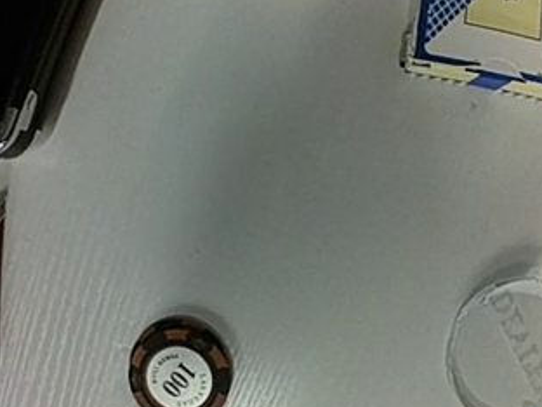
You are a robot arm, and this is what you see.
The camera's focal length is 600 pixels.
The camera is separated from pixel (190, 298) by 22.8 centimeters.
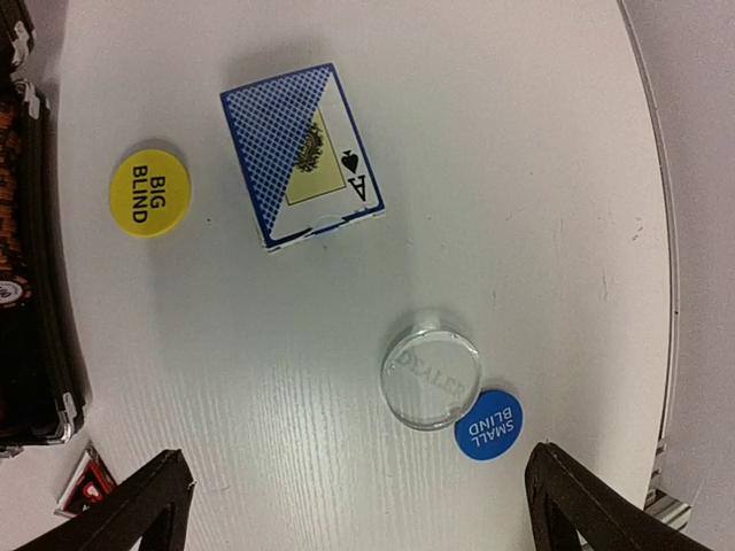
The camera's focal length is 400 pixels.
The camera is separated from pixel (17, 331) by 16.5 centimeters.
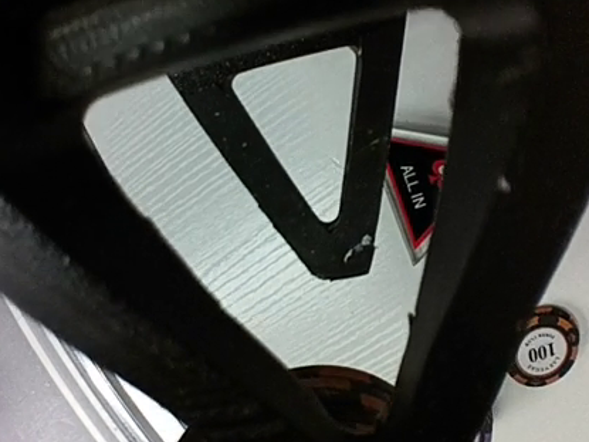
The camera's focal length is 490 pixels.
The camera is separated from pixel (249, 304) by 25.3 centimeters.
